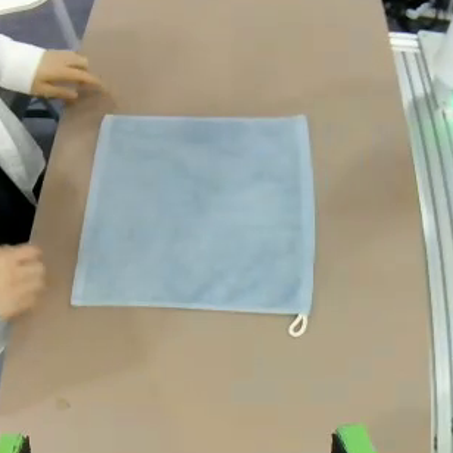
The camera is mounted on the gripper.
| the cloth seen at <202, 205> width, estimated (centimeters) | 35.0 |
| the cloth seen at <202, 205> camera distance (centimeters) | 79.4 |
